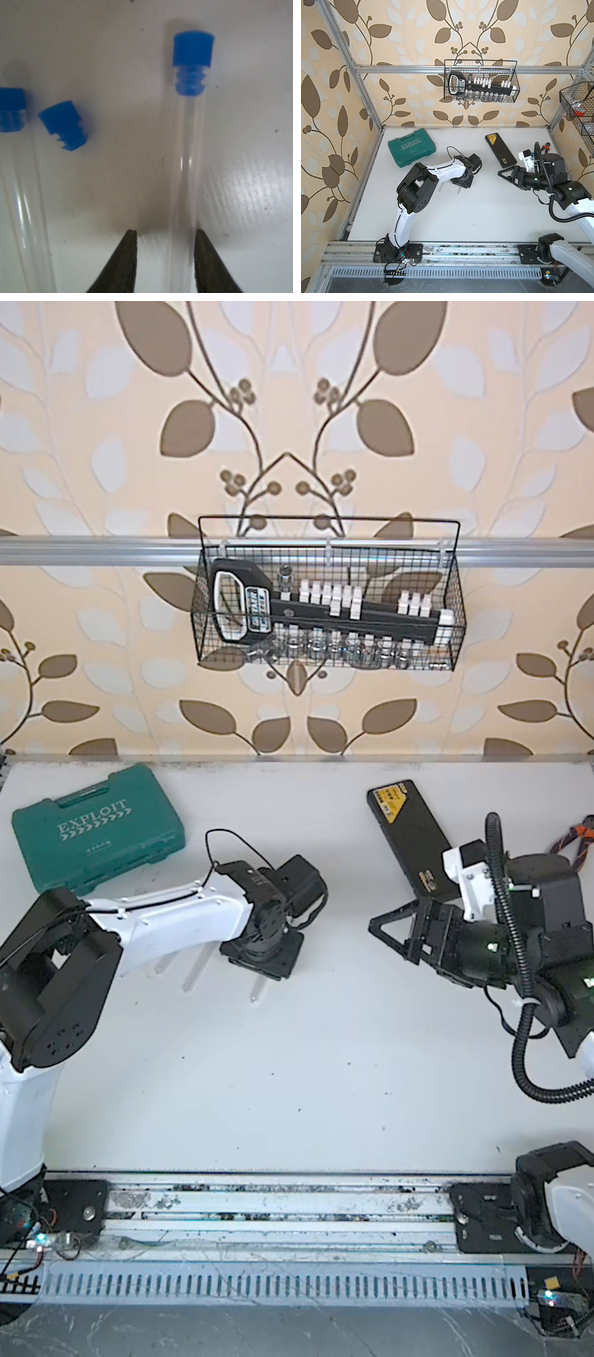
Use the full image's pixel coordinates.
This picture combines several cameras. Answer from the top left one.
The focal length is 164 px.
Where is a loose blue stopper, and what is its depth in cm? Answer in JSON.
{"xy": [62, 124], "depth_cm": 7.7}
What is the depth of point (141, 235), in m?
0.103
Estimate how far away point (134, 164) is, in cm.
9.1
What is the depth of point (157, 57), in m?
0.075
